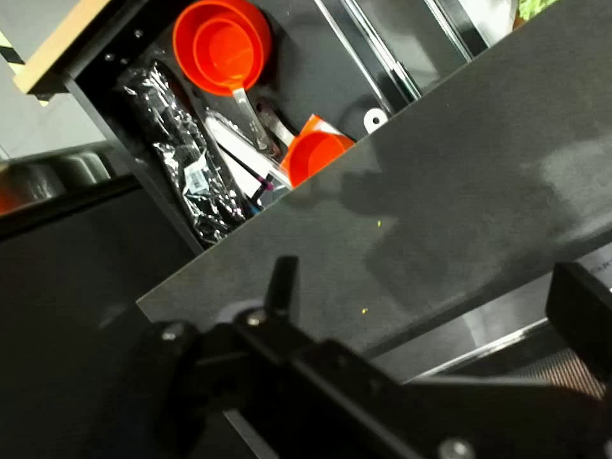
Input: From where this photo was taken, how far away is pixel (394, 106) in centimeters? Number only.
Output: 48.1
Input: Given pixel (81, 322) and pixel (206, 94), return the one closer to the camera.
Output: pixel (81, 322)
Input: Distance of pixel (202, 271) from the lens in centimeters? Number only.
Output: 46.1
